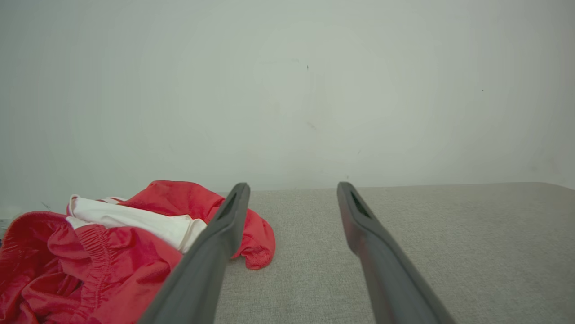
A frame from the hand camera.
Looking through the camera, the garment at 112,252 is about 7.3 inches away.
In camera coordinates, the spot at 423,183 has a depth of 29.3 inches.
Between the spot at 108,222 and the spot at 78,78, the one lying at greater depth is the spot at 78,78.
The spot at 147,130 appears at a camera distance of 23.8 inches.
